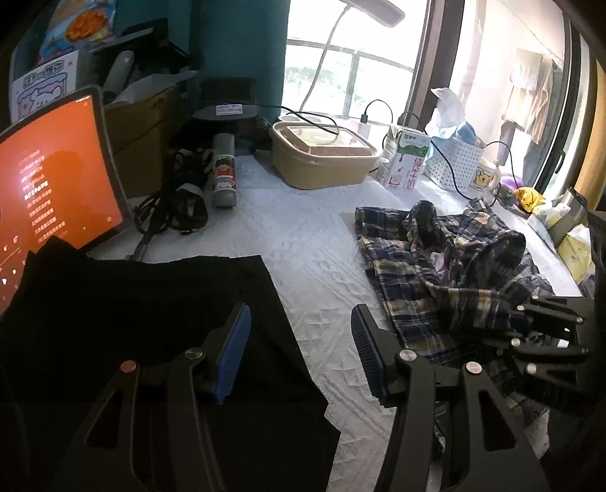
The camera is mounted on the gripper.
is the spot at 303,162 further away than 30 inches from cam No.
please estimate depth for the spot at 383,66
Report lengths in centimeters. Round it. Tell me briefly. From the lens, the spot at 383,66 is about 141 centimeters away.
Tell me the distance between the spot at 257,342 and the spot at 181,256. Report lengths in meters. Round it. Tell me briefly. Straight-line distance, the spot at 257,342 to the spot at 181,256: 0.12 meters.
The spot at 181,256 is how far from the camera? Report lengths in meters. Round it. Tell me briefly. The range from the camera to the spot at 181,256 is 0.20 meters.
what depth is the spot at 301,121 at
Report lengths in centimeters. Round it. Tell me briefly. The z-distance from the camera to the spot at 301,121 is 33 centimeters.
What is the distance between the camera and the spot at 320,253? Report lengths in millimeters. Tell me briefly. The spot at 320,253 lies at roughly 229 millimeters from the camera.
